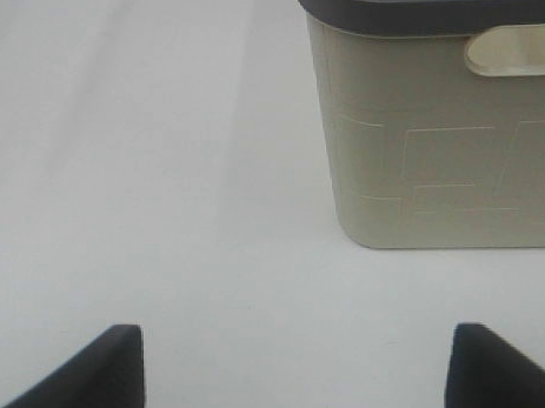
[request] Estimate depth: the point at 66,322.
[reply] 0.419 m
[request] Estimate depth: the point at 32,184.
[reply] 0.509 m
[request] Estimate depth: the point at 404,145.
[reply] 0.336 m
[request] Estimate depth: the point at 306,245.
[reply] 0.440 m
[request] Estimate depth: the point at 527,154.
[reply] 0.335 m
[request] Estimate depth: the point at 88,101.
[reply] 0.573 m
